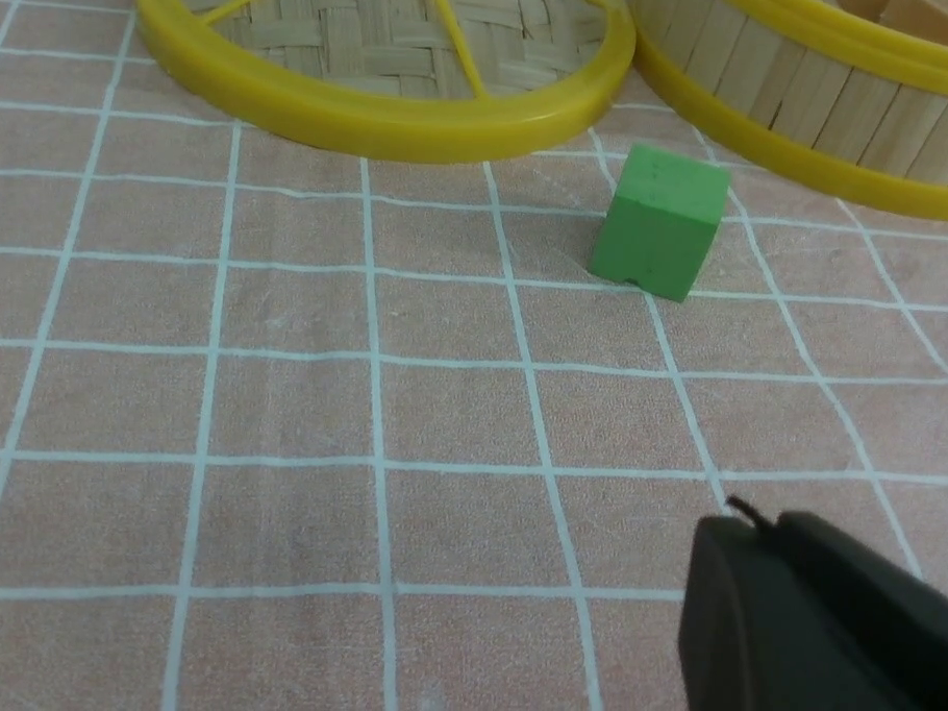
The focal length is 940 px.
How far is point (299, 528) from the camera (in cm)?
23.2
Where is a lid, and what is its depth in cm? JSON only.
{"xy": [390, 117], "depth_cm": 33.6}
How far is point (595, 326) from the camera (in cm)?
30.0
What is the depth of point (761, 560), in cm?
10.2
